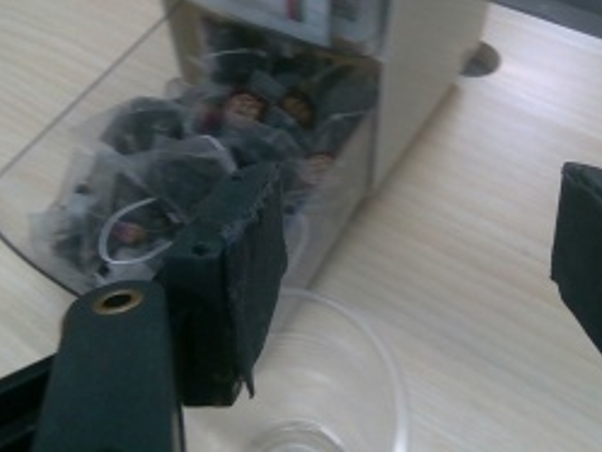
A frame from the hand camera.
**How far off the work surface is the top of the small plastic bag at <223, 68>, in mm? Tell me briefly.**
Its top is 73 mm up.

